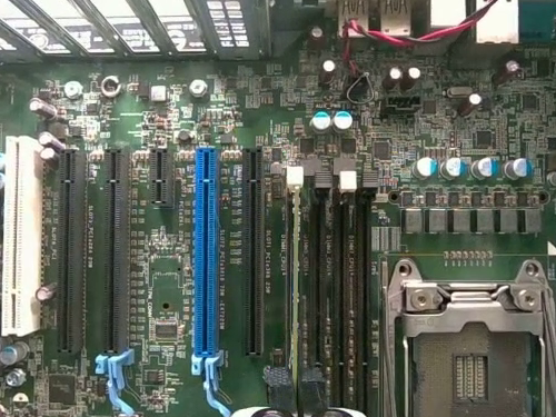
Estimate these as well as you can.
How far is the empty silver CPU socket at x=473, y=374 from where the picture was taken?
190 mm.
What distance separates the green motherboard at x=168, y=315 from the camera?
196 mm.
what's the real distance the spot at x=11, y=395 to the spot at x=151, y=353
68 mm.
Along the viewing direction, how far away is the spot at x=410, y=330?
186 mm.
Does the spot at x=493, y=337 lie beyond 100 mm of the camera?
Yes.
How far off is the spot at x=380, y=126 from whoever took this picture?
200 mm.
